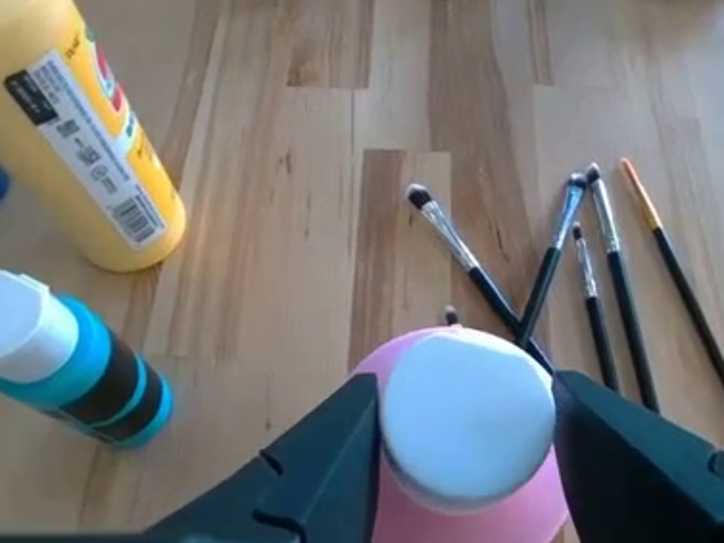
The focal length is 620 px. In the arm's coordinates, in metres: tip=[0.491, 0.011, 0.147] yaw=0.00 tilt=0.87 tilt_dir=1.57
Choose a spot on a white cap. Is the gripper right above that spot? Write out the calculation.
White cap: at (452, 421)
Going straight down, the gripper lands at: (478, 393)
Offset right in the picture ≈ -0.005 m
Offset up in the picture ≈ -0.009 m
Picture right, in the arm's axes = (cos(yaw), sin(yaw)) = (cos(0.00), sin(0.00)) = (1.000, 0.000)
Picture up, in the arm's axes = (-sin(yaw), cos(yaw)) = (0.000, 1.000)
Move = offset right × picture right + offset up × picture up = -0.005 × (1.000, 0.000) + (-0.009) × (0.000, 1.000) = (-0.005, -0.009) m
Target = tip + move = (0.491, 0.011) + (-0.005, -0.009) = (0.486, 0.002) m
Distance to move = √((-0.005)² + (-0.009)²) = 0.010 m
Lined up (within 0.02 m)? 0.010 < 0.02, so yes
